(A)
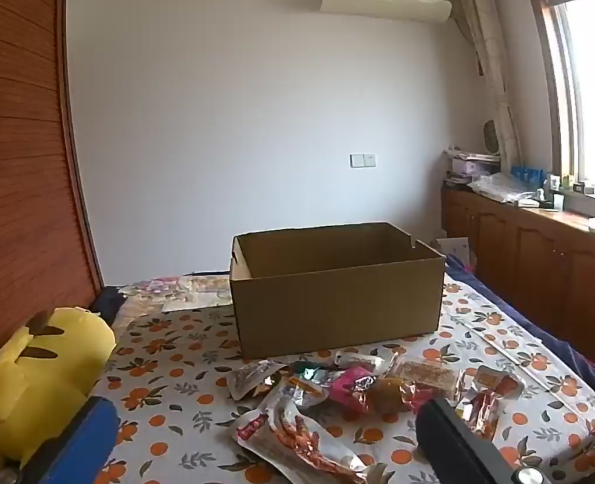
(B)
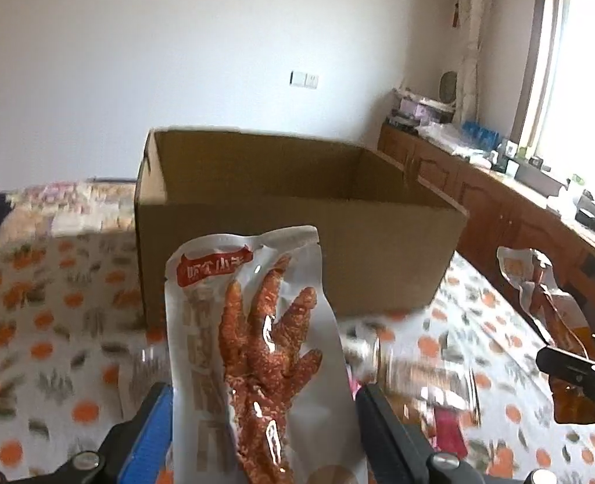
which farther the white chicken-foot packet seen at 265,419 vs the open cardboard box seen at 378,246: the open cardboard box
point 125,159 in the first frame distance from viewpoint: 206.9 cm
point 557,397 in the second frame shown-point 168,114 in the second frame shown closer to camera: point 557,397 in the second frame shown
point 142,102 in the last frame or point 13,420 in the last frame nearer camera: point 13,420 in the last frame
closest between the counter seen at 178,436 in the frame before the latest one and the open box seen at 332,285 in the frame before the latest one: the counter
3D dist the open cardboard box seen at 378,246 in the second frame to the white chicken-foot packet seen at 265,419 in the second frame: 23.4 cm
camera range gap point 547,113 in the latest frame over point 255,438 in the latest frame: 152.3 cm
